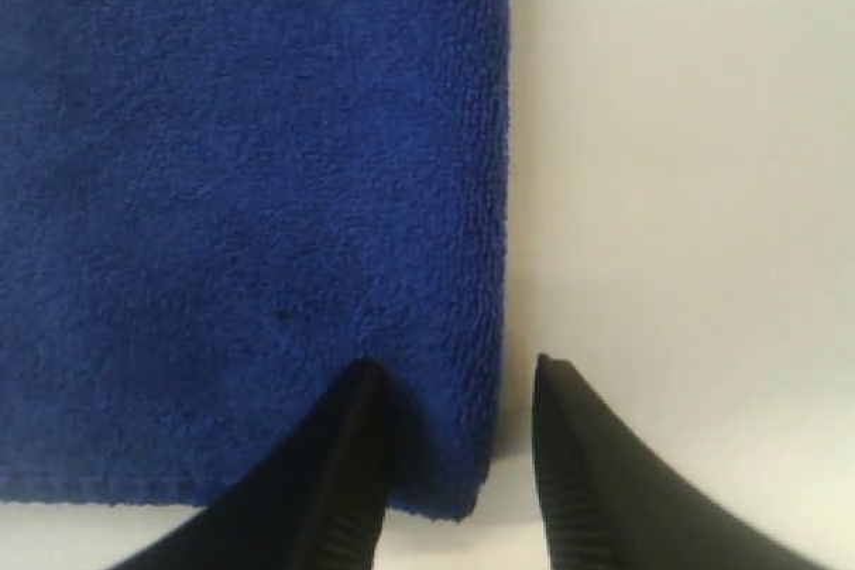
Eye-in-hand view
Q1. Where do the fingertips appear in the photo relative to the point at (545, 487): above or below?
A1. above

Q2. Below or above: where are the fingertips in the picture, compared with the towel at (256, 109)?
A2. below

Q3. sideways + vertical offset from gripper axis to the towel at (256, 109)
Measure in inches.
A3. left by 1.4, then up by 1.9

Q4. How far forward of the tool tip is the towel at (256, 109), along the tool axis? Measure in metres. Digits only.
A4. 0.023

